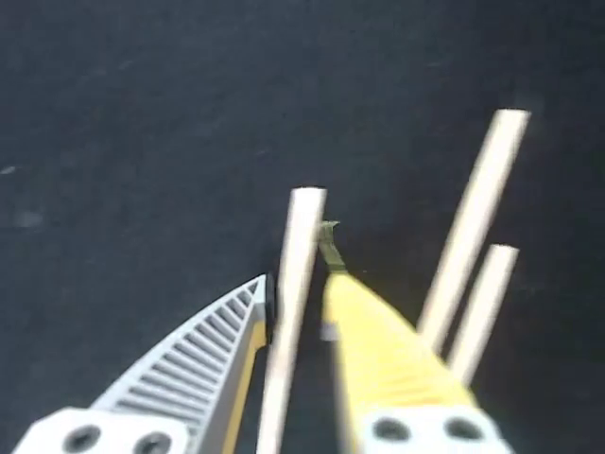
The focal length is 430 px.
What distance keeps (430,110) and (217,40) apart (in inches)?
2.22

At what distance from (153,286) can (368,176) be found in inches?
2.64

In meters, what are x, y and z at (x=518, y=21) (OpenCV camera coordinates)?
(0.055, -0.049, 0.105)

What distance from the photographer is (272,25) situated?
0.11 metres

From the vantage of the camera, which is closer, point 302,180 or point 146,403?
point 146,403

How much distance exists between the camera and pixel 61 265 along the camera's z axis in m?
0.12

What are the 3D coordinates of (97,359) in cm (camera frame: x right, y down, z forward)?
(-5.7, 4.0, 12.6)

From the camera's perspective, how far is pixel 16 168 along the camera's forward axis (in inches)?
4.56

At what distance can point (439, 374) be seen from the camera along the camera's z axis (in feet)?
0.30

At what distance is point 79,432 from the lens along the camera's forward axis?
72mm

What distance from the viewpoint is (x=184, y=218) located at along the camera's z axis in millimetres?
117

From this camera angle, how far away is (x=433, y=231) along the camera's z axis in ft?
0.38

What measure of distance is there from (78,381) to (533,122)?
145mm

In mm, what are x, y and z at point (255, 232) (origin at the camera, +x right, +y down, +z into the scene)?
(-10, 3, 118)

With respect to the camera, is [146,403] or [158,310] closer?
[146,403]

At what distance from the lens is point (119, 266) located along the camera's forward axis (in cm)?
12.0

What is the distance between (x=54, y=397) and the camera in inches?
5.05

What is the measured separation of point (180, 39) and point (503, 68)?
8.1cm

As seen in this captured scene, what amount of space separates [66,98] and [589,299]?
0.489 ft

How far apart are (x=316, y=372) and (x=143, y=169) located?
3.08 inches

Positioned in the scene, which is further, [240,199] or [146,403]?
[240,199]
